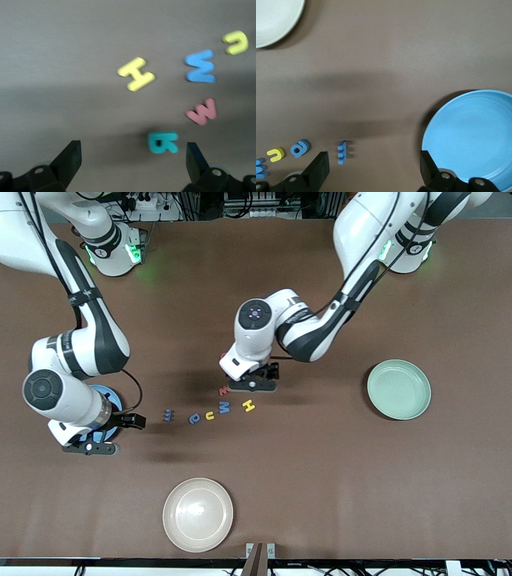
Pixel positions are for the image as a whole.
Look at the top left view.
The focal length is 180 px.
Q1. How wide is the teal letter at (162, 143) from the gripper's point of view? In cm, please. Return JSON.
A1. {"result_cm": 3.0}

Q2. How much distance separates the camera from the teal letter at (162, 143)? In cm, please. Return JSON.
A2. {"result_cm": 21.2}

